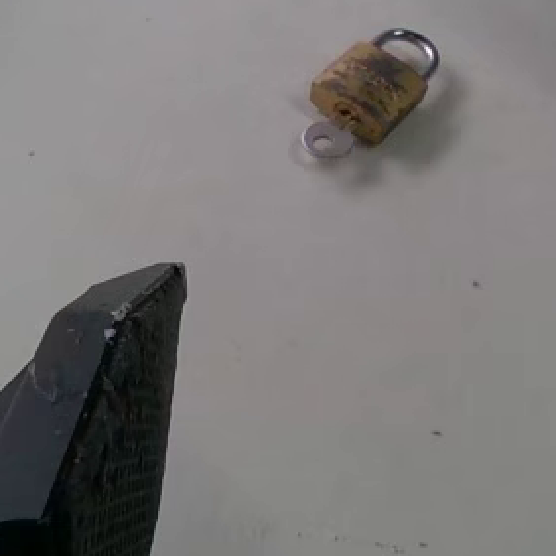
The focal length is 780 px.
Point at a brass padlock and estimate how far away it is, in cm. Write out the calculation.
Location: (367, 89)
Edges: (335, 62), (397, 124)
Apparent span = √((397 - 335)² + (124 - 62)²) = 88 px
Actual span ≈ 2.5 cm
Distance = focal length × actual span / apparent span = 780 × 2.5 / 88 = 22.2 cm
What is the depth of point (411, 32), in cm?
23.1
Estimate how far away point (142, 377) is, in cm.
8.2
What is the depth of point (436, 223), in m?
0.194
